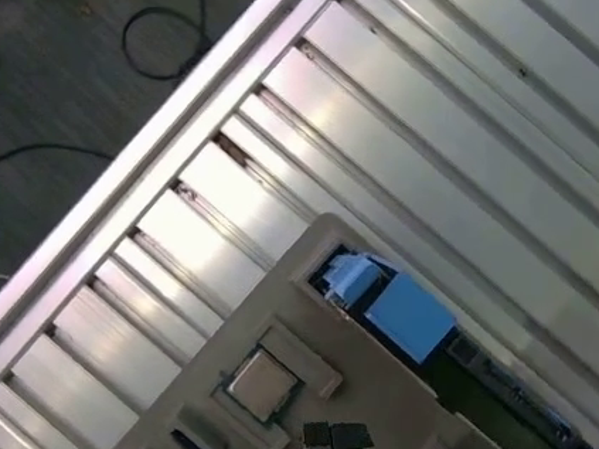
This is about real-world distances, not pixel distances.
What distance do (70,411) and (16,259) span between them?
957mm

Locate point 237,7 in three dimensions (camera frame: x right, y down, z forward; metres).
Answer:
(-0.135, -0.468, 1.219)

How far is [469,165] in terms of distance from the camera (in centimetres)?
35.9

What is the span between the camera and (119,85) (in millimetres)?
1204

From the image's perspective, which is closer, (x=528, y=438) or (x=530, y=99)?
(x=528, y=438)

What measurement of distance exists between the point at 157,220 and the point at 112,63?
970 mm

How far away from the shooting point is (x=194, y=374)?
340 millimetres

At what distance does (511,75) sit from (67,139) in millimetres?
1050

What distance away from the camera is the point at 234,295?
1.154 ft

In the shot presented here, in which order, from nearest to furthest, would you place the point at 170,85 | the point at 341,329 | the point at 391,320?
1. the point at 391,320
2. the point at 341,329
3. the point at 170,85

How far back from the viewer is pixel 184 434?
12.50 inches

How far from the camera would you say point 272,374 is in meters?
0.334

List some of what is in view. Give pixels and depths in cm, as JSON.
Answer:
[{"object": "processor chip", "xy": [259, 384], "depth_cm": 33.2}]

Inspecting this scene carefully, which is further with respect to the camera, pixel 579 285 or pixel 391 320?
pixel 579 285

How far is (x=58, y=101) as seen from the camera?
1199 millimetres

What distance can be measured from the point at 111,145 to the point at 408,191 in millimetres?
976

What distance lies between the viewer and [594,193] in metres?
0.359

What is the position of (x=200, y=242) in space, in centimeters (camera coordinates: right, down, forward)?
(-6.2, 1.2, 35.4)
